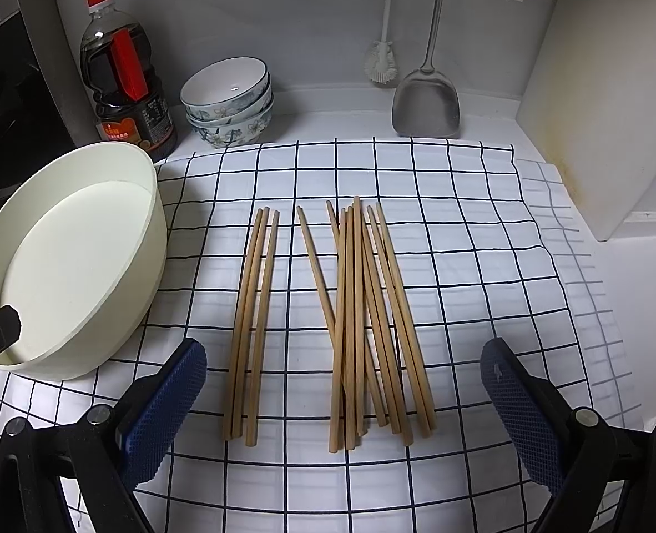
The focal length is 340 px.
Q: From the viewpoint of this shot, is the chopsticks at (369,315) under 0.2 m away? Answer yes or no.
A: No.
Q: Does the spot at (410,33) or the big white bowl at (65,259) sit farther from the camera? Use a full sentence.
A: Of the spot at (410,33) and the big white bowl at (65,259), the more distant from the viewpoint is the spot at (410,33).
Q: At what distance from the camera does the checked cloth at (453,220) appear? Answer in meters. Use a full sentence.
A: Measured from the camera, the checked cloth at (453,220) is 0.359 m away.
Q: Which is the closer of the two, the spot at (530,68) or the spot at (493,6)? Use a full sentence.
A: Of the spot at (493,6) and the spot at (530,68), the one nearer the lens is the spot at (493,6).
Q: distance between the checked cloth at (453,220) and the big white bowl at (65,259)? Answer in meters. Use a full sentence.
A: The segment joining the checked cloth at (453,220) and the big white bowl at (65,259) has a length of 0.449 m.
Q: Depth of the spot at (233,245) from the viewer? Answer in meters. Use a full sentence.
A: The range from the camera to the spot at (233,245) is 0.345 m.
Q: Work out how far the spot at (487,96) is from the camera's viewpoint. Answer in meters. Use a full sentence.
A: The camera's distance to the spot at (487,96) comes out to 0.461 m.
